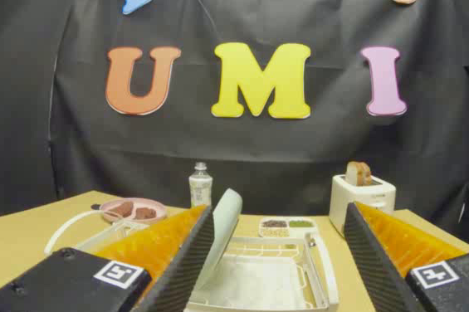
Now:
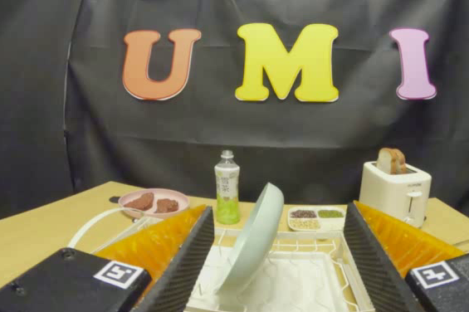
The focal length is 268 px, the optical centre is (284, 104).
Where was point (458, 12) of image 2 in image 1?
[431, 28]
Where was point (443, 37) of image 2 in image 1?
[415, 54]
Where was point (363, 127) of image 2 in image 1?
[334, 142]
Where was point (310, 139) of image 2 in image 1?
[282, 154]
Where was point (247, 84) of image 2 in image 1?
[223, 101]
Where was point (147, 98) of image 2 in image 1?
[128, 112]
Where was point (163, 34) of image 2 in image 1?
[145, 51]
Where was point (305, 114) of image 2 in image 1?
[277, 130]
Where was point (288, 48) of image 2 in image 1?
[262, 67]
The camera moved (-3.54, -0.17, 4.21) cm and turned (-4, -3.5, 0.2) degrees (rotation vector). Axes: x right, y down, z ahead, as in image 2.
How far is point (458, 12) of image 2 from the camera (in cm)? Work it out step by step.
In image 1: (431, 28)
Lens distortion: too large to triangulate
Estimated depth ≈ 85.7 cm
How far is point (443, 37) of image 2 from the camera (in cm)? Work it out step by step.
In image 1: (415, 54)
Lens distortion: too large to triangulate
Estimated depth ≈ 85.2 cm
